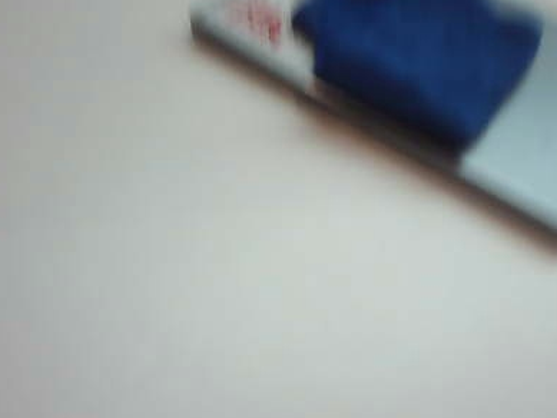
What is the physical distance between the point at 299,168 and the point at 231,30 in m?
0.129

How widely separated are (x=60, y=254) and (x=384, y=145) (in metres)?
0.227

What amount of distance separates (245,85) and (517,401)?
0.288 m

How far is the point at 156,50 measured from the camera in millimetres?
500

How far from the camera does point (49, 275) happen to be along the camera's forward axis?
37.3cm

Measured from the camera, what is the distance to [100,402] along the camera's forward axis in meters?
0.331

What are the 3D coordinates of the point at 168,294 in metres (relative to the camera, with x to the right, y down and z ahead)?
(-0.061, 0.048, 0.373)

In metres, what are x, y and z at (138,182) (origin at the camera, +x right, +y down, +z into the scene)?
(-0.088, -0.017, 0.420)

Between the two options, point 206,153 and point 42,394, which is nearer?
point 42,394

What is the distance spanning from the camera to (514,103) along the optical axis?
0.478m

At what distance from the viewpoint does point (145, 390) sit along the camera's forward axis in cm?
33.7

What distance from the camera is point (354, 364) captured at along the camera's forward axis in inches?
14.03

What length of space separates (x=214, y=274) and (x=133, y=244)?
0.166 ft

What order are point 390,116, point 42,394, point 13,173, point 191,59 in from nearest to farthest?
point 42,394, point 13,173, point 390,116, point 191,59

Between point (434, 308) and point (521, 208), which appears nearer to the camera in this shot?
point (434, 308)

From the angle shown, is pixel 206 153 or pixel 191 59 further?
pixel 191 59

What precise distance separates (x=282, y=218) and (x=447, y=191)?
120 mm

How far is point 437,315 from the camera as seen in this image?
381mm

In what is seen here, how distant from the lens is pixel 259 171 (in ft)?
1.434

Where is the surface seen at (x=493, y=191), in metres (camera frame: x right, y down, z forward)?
(0.145, -0.012, 0.429)

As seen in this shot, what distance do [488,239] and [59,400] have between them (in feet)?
0.889

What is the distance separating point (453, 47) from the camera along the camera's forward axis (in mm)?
482

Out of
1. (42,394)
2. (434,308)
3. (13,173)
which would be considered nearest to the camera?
(42,394)
